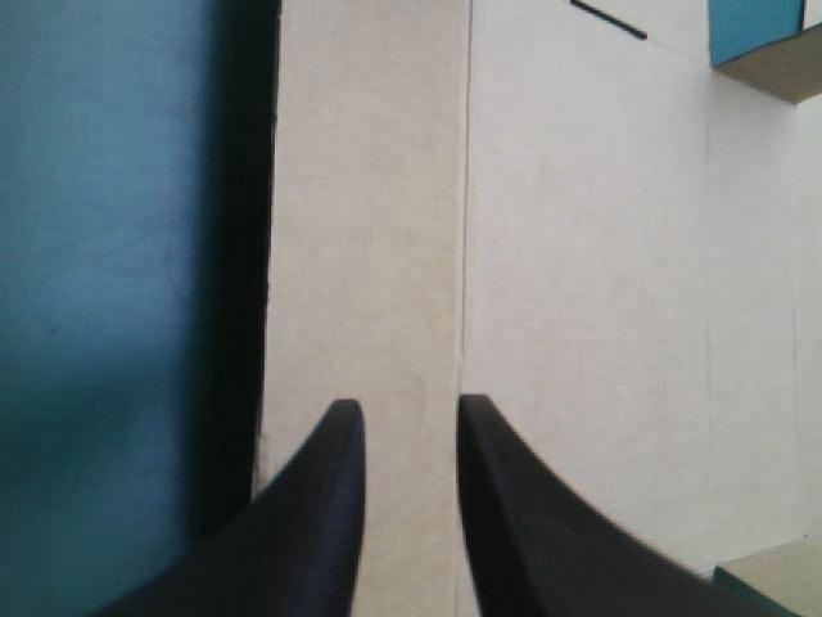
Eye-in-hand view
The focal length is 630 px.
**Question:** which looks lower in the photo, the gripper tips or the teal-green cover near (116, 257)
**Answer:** the gripper tips

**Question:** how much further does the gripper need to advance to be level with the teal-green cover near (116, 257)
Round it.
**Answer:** ~3 in

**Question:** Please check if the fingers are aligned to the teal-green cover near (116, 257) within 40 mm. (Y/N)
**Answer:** N

